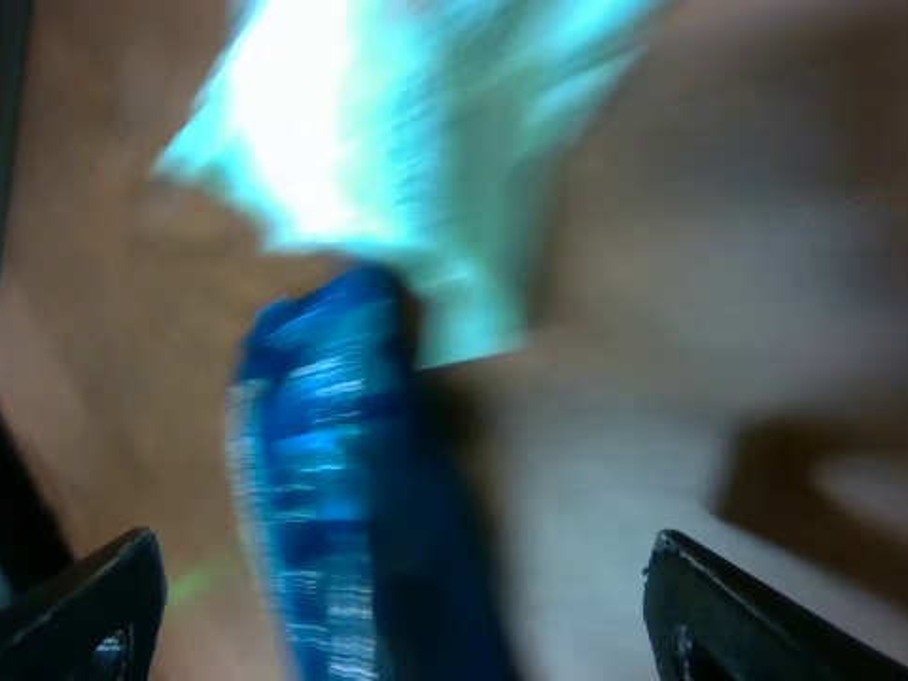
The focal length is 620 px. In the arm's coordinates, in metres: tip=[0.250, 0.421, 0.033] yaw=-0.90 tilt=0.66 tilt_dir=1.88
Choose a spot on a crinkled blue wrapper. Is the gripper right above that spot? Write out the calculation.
Crinkled blue wrapper: pixel (358, 519)
Spot straight below the gripper: (520, 471)
Offset right in the image: about -0.017 m
Offset up in the image: about -0.003 m
Image right, in the arm's axes = (cos(yaw), sin(yaw)) = (cos(-0.90), sin(-0.90)) = (0.622, -0.783)
Image up, in the arm's axes = (-sin(yaw), cos(yaw)) = (0.783, 0.622)
Move = offset right * image right + offset up * image up = -0.017 * (0.622, -0.783) + (-0.003) * (0.783, 0.622) = (-0.013, 0.011) m
Goal = tip + move = (0.250, 0.421) + (-0.013, 0.011) = (0.237, 0.432) m
Length of the move = sqrt((-0.013)^2 + 0.011^2) = 0.017 m
Lined up (within 0.02 m)? 0.017 < 0.02, so yes
